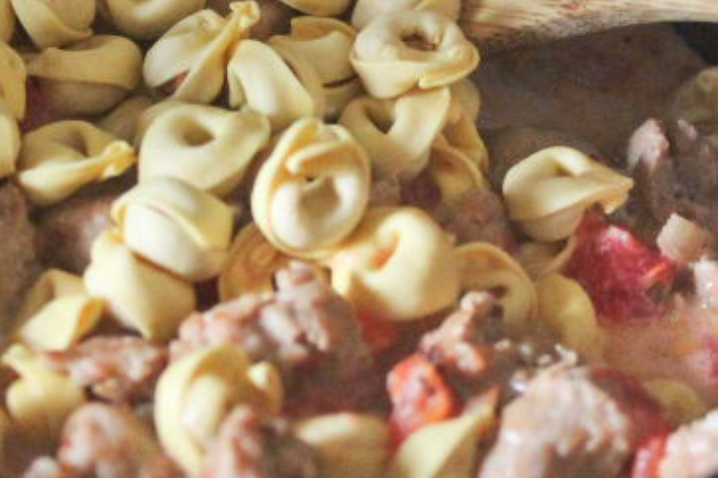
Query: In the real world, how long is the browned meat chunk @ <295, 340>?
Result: 3.7 cm
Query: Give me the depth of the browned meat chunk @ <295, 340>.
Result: 66.4 cm
